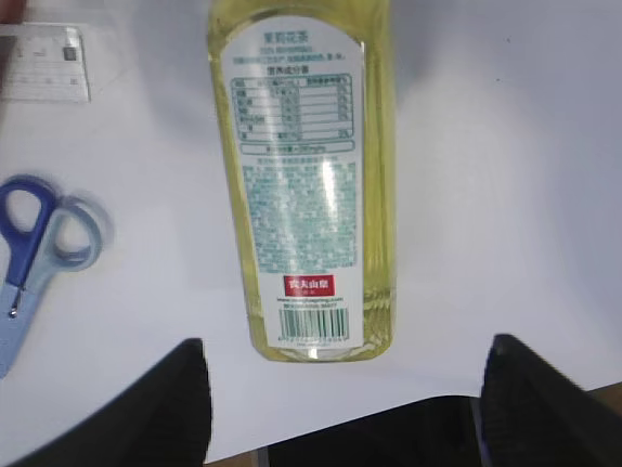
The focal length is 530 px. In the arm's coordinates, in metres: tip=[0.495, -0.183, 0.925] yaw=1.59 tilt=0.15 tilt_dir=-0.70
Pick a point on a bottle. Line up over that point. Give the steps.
Bottle: at (302, 172)
Spot straight below the gripper: (361, 207)
Gap right in the image ≈ -0.020 m
Gap up in the image ≈ 0.013 m
Image right, in the arm's axes = (cos(yaw), sin(yaw)) = (cos(1.59), sin(1.59)) = (-0.019, 1.000)
Image up, in the arm's axes = (-sin(yaw), cos(yaw)) = (-1.000, -0.019)
Move = gap right * image right + gap up * image up = -0.020 * (-0.019, 1.000) + 0.013 * (-1.000, -0.019) = (-0.013, -0.020) m
New position = tip + move = (0.495, -0.183) + (-0.013, -0.020) = (0.482, -0.203) m
Length of the move = sqrt((-0.013)^2 + (-0.020)^2) = 0.024 m
Lined up before moving (within 0.02 m)? 0.024 >= 0.02, so no
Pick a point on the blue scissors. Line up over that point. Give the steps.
Blue scissors: at (34, 237)
Spot straight below the gripper: (361, 207)
Gap right in the image ≈ -0.158 m
Gap up in the image ≈ -0.048 m
Image right, in the arm's axes = (cos(yaw), sin(yaw)) = (cos(1.59), sin(1.59)) = (-0.019, 1.000)
Image up, in the arm's axes = (-sin(yaw), cos(yaw)) = (-1.000, -0.019)
Move = gap right * image right + gap up * image up = -0.158 * (-0.019, 1.000) + (-0.048) * (-1.000, -0.019) = (0.051, -0.157) m
New position = tip + move = (0.495, -0.183) + (0.051, -0.157) = (0.546, -0.340) m
Length of the move = sqrt(0.051^2 + (-0.157)^2) = 0.165 m
Lined up before moving (within 0.02 m)? 0.165 >= 0.02, so no
